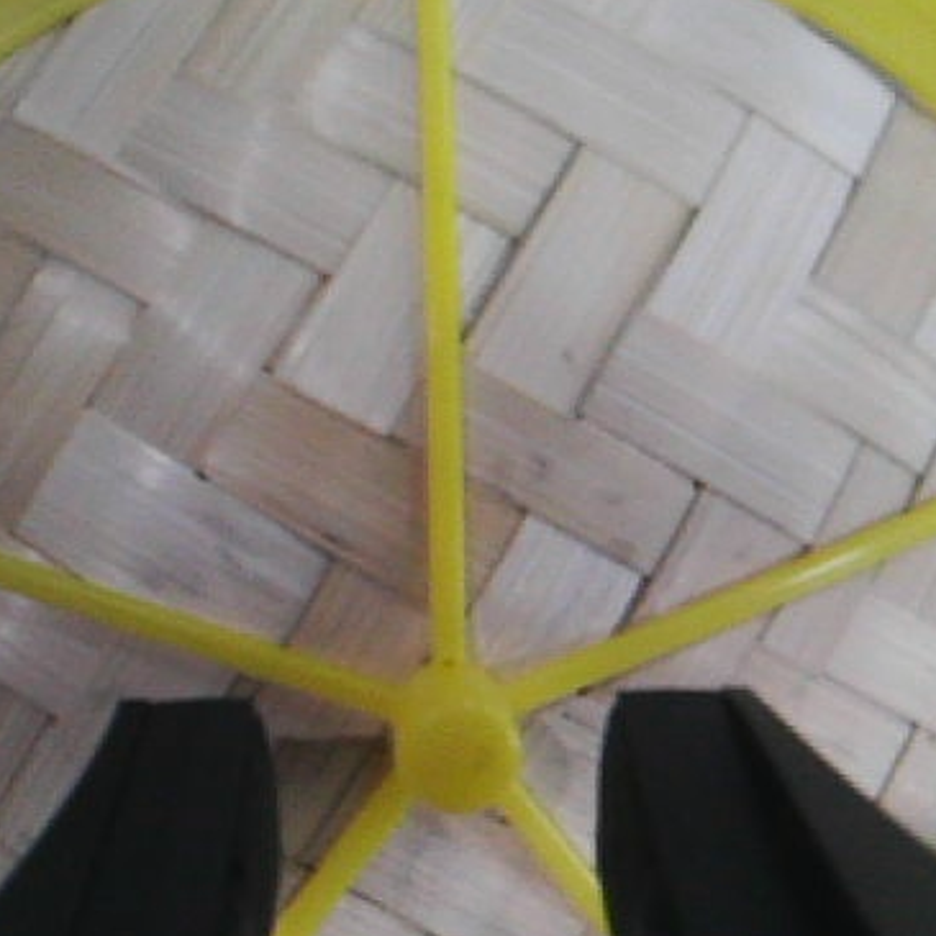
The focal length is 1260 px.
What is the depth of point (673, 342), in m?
0.15
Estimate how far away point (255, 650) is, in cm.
14.8
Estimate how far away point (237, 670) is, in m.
0.15
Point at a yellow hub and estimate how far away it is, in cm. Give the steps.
Position in the image: (460, 760)
Endpoints: (459, 665), (459, 811)
Size in pixels = 811 - 665 = 146 px
Physical size ≈ 1.6 cm
Distance = focal length × physical size / size in pixels = 1260 × 1.6 / 146 = 13.8 cm
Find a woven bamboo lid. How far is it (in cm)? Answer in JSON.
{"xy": [119, 414], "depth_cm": 15.2}
